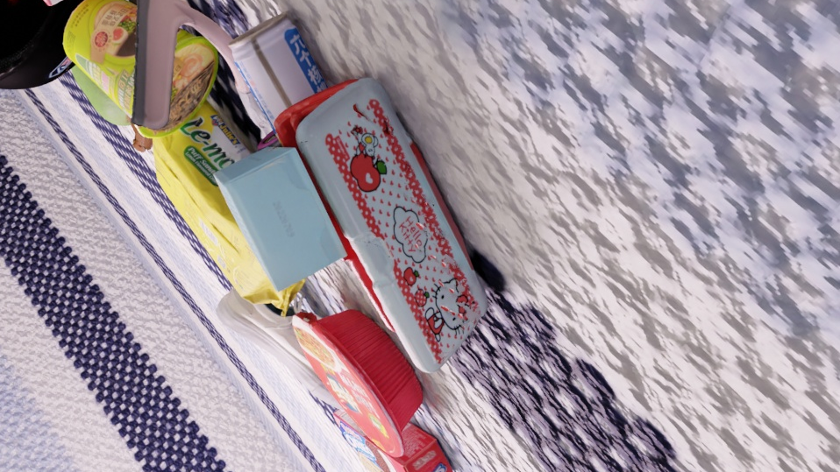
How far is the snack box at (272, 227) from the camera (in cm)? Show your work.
Edge pixels: (251, 153), (310, 275)
Real size ≈ 9.4 cm
Apparent size = √((310 − 251)² + (275 − 153)²) = 136 px
Focal length ≈ 800 px
Depth = focal length × real size / apparent size = 800 × 9.4 / 136 = 55.3 cm
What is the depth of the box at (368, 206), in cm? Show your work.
Edge pixels: (316, 93), (461, 345)
Real size ≈ 20.0 cm
Apparent size = √((461 − 316)² + (345 − 93)²) = 291 px
Depth = focal length × real size / apparent size = 800 × 20.0 / 291 = 55.0 cm
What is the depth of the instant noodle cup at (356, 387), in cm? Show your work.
Edge pixels: (297, 312), (401, 455)
Real size ≈ 20.0 cm
Apparent size = √((401 − 297)² + (455 − 312)²) = 177 px
Depth = focal length × real size / apparent size = 800 × 20.0 / 177 = 90.4 cm
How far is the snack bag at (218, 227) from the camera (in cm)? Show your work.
Edge pixels: (161, 135), (285, 314)
Real size ≈ 23.5 cm
Apparent size = √((285 − 161)² + (314 − 135)²) = 218 px
Depth = focal length × real size / apparent size = 800 × 23.5 / 218 = 86.2 cm
